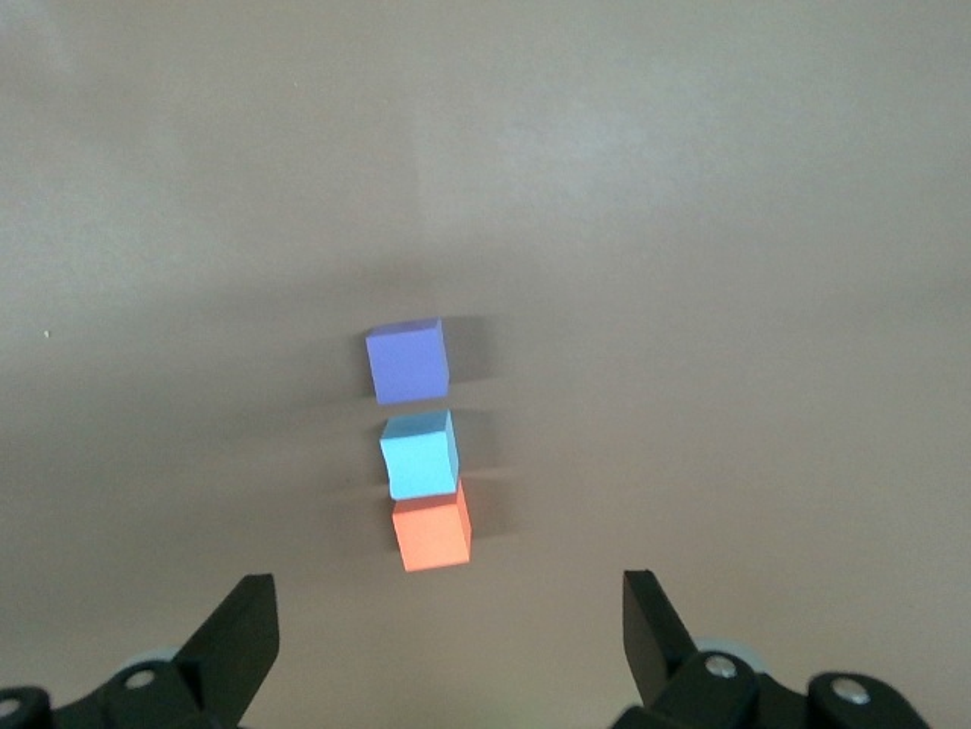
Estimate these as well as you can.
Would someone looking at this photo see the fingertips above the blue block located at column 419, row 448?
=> Nope
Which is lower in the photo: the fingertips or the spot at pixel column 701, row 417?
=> The fingertips
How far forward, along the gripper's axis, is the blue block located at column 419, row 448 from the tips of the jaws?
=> Approximately 0.362 m
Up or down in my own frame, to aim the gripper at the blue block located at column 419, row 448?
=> Down
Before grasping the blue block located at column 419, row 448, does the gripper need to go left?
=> Yep
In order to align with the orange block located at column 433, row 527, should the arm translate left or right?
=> Left
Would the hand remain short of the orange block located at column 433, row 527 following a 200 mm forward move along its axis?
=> Yep
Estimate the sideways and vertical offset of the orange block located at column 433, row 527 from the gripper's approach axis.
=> 0.038 m left, 0.134 m down
